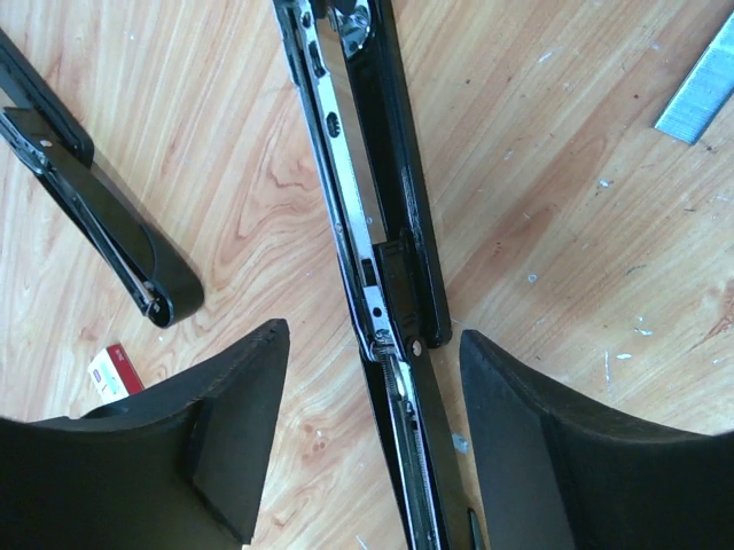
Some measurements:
Please compute the straight-line distance between the surface at (680, 285) and the surface at (489, 470). Tell me briefly. -> 9 cm
What's the range from the camera to the surface at (680, 285)? Tell me briefly. -> Roughly 14 cm.
The surface at (57, 399) closer than the surface at (298, 70)? True or false? -> False.
Need depth of the surface at (410, 304) from the camera. Tell me briefly. -> Approximately 17 cm.
Distance, the surface at (325, 238) to the surface at (57, 399)? Answer in a sentence. -> It's about 35 cm.
How much distance separates the camera from the surface at (68, 37)? Answer in a sentence. -> The surface at (68, 37) sits about 28 cm away.
